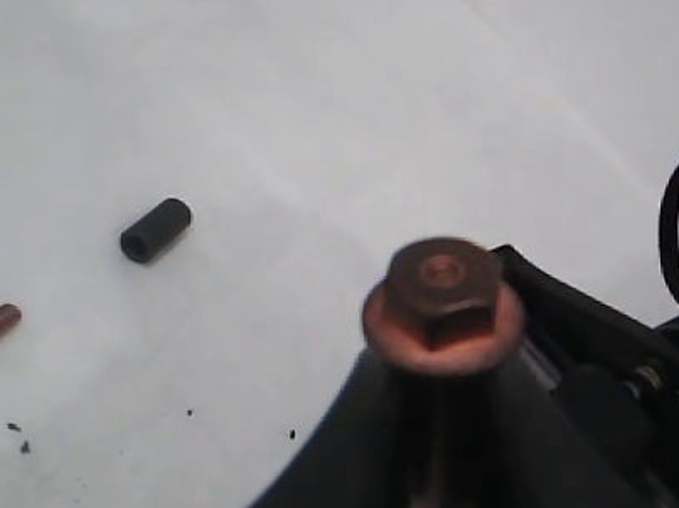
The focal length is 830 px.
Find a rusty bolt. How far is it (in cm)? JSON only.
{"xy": [440, 285], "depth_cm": 9.4}
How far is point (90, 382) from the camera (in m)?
0.342
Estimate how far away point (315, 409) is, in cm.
40.1
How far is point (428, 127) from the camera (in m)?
0.617
